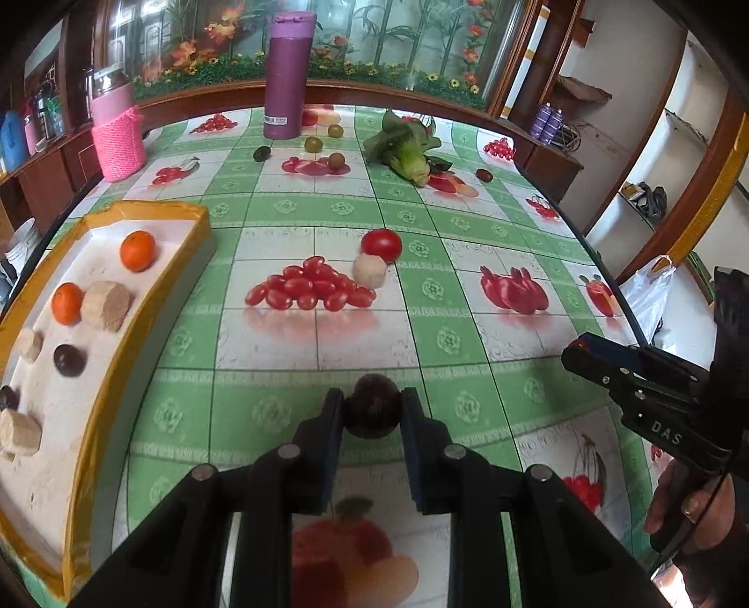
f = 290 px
1. Would a rightward swipe starting at the dark red fruit @ (x=483, y=174), as seen by the camera, head toward the pale tan chunk @ (x=370, y=271)?
No.
2. Would a line sliding down from the top of the photo reach the dark red fruit @ (x=483, y=174) before the dark round fruit @ (x=373, y=405)?
Yes.
3. A gripper starting at the camera moves straight at a fixed speed. Which of the dark round fruit @ (x=373, y=405) or the dark red fruit @ (x=483, y=174) takes less time to reach?
The dark round fruit.
4. Which word wrongly describes where the pale tan chunk @ (x=370, y=271) is relative to the dark red fruit @ (x=483, y=174), right or left?
Right.
5. A time-of-flight sensor at the camera times light round trips. Which gives the shorter round trip: the dark round fruit @ (x=373, y=405) or the pale tan chunk @ (x=370, y=271)?
The dark round fruit.
6. In a top-to-bottom list of what's in the photo, would the dark round fruit @ (x=373, y=405) be placed after the pale tan chunk @ (x=370, y=271)?
Yes.
